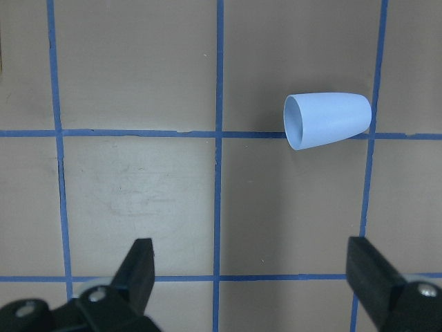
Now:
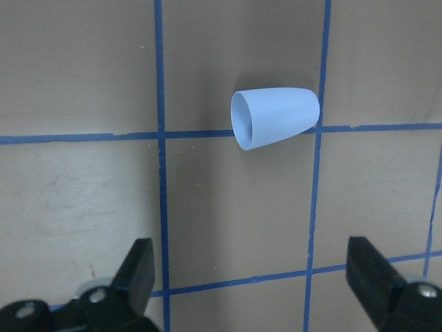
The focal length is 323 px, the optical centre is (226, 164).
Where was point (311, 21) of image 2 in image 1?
[368, 28]
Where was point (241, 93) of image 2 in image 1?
[293, 96]
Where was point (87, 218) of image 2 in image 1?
[151, 204]
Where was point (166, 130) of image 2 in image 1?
[223, 130]
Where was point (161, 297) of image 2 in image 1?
[211, 282]
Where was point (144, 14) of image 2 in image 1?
[210, 26]
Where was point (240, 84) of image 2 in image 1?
[293, 88]
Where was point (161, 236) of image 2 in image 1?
[213, 226]
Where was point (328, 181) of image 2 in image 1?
[380, 187]
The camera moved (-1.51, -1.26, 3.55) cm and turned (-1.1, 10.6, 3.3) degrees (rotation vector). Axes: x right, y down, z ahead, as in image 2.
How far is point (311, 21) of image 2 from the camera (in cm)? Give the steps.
Same point in image 1: (368, 28)
Lens distortion: small
Corrected for the turn = (368, 28) rotated by (1.1, -10.6, -3.3) degrees = (295, 23)
Disparity in x = 295 − 311 = -16 px
Pixels from centre = 295 − 226 = 69 px
Depth = (focal length × move right − pixels from centre × move ahead) / disparity = (323 × (-1.51) − 69 × 3.55) / (-16) = (-487.73 − 244.95) / (-16) = -732.68 / (-16) = 45.8 cm
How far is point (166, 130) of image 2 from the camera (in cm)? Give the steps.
Same point in image 1: (223, 130)
Lens distortion: small
Corrected for the turn = (223, 130) rotated by (1.1, -10.6, -3.3) degrees = (160, 125)
Disparity in x = 160 − 166 = -6 px, too small to triangulate
Estimated depth ≈ 44.5 cm
